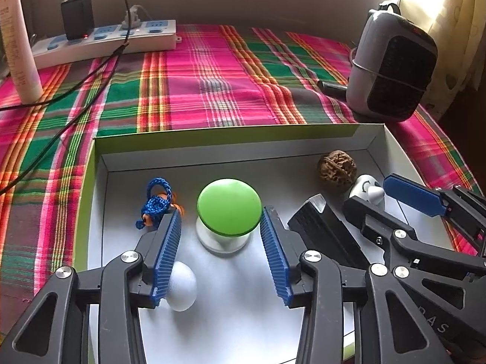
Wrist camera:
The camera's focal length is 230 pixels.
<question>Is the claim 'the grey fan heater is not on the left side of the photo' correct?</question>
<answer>yes</answer>
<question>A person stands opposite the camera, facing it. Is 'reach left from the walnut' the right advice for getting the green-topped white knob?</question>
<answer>no</answer>
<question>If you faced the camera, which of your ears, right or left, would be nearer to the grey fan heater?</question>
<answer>left</answer>
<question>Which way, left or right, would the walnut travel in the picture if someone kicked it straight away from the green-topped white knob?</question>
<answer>right</answer>
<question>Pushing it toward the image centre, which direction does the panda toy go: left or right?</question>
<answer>left</answer>
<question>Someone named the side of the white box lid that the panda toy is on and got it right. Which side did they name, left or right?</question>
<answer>right</answer>
